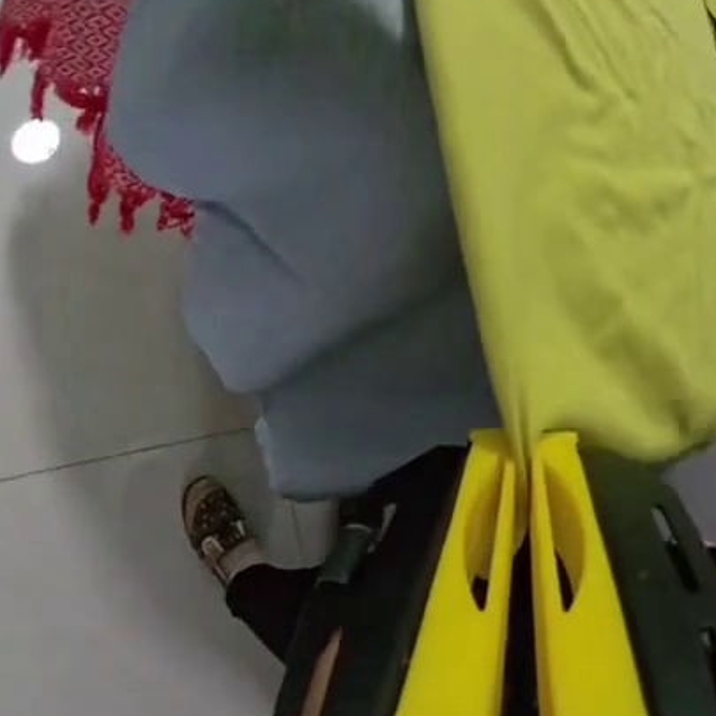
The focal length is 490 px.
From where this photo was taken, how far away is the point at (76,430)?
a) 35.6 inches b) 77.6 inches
a
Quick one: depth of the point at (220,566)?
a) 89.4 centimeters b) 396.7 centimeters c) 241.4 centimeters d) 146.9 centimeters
a
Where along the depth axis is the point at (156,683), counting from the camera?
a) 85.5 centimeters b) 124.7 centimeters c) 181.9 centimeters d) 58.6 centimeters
a
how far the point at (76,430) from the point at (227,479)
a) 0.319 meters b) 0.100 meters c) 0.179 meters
a
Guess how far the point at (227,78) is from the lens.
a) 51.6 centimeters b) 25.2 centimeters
b
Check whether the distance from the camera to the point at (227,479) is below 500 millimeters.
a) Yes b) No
b
